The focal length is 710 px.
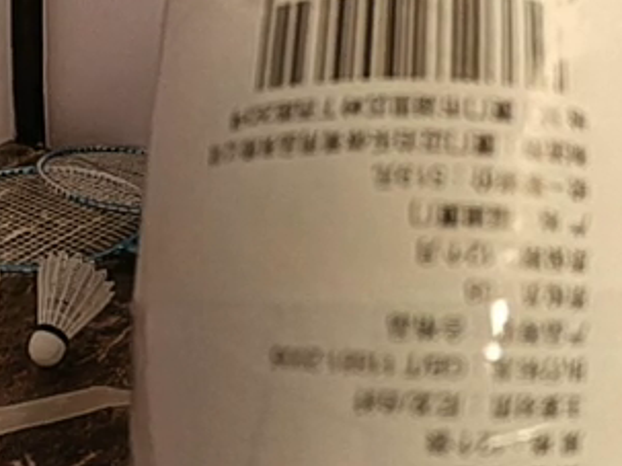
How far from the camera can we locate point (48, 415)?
17.18 inches

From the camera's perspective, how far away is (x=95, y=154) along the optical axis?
80.0cm

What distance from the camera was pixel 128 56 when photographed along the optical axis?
2.641ft

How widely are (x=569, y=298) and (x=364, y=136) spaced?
1.8 cm

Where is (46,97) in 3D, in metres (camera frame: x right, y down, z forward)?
(-0.350, -0.180, 0.878)

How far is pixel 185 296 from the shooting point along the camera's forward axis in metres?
0.055

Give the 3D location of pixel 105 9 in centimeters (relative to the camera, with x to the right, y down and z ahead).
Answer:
(-24.6, -26.5, 78.9)

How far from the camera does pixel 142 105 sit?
2.711 feet

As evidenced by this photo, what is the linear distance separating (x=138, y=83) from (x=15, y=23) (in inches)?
7.35

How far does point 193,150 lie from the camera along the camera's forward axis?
56 mm

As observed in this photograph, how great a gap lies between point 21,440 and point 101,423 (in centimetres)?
5.5

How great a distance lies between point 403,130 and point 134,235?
2.016 ft

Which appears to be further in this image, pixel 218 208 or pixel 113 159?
pixel 113 159

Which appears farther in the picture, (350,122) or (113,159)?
(113,159)

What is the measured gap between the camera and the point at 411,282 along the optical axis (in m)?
0.046

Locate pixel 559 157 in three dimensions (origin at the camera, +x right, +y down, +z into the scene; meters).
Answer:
(0.017, -0.005, 0.046)

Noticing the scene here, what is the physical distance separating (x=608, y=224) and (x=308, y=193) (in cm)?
2.1

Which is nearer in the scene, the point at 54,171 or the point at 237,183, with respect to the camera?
the point at 237,183

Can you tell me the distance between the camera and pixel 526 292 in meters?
0.045

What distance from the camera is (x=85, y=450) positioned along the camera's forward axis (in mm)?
415

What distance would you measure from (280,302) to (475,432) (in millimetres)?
16
